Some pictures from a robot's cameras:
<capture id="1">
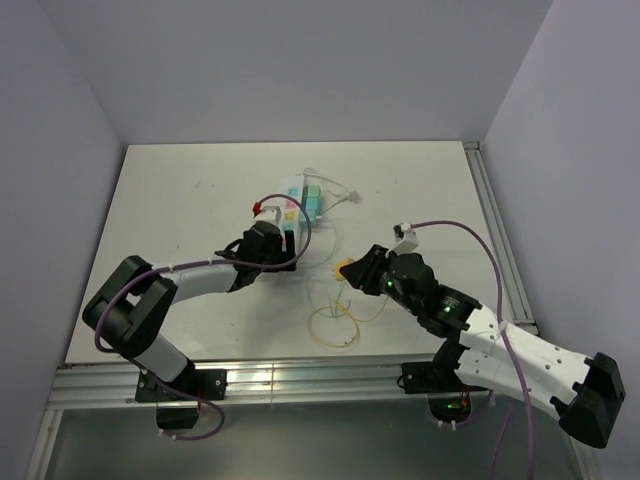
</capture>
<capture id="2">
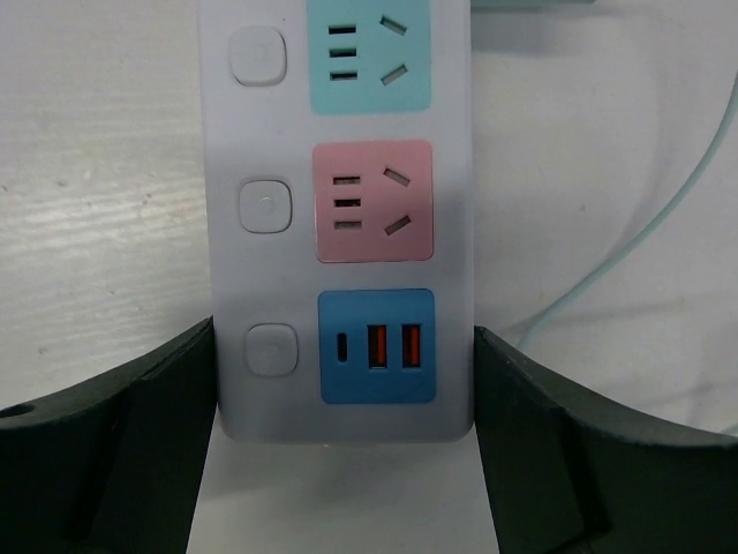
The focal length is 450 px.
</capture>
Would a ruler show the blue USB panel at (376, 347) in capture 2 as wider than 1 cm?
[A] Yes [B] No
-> A
